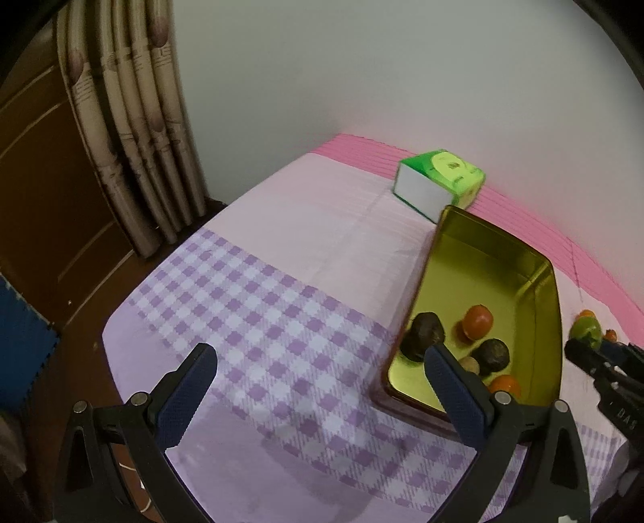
**How far does the spot at [171, 415] sit from the spot at [312, 461]? I need it in cm.**
14.0 centimetres

**depth of the spot at [509, 155]
I need it in cm.**
33.1 centimetres

**Are the camera and the spot at [171, 415] separated by more than 4 centimetres? Answer yes or no.**
Yes

**What's the z-distance of the spot at [424, 186] from the camera? I need it in cm.**
30.0 centimetres

**The spot at [351, 426] — depth? I need it in cm.**
16.9 centimetres

**Is the spot at [312, 461] more remote from the camera than the spot at [291, 396]? Answer yes or no.**
No

**What distance separates the spot at [291, 396] from the spot at [509, 155]? I need it in cm.**
52.5 centimetres

